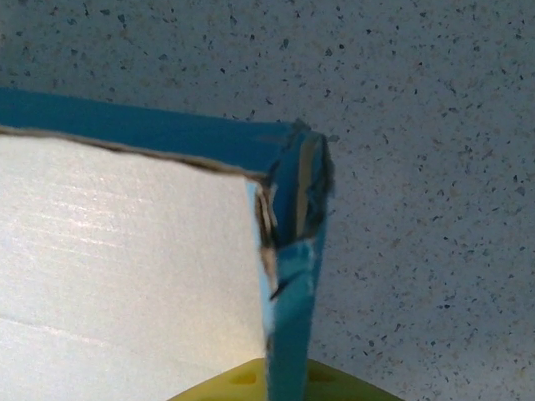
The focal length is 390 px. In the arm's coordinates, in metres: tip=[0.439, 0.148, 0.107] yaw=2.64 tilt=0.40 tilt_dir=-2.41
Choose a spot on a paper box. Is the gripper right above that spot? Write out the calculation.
Paper box: at (138, 246)
Where the gripper would land: (253, 291)
Error right in the image ≈ -0.047 m
Error up in the image ≈ 0.025 m
Image right, in the arm's axes = (cos(yaw), sin(yaw)) = (cos(2.64), sin(2.64)) = (-0.877, 0.481)
Image up, in the arm's axes = (-sin(yaw), cos(yaw)) = (-0.481, -0.877)
Move = error right × image right + error up × image up = -0.047 × (-0.877, 0.481) + 0.025 × (-0.481, -0.877) = (0.029, -0.045) m
Goal = tip + move = (0.439, 0.148) + (0.029, -0.045) = (0.468, 0.103) m
Length of the move = √(0.029² + (-0.045)²) = 0.054 m
Lined up (within 0.02 m)? 0.054 ≥ 0.02, so no
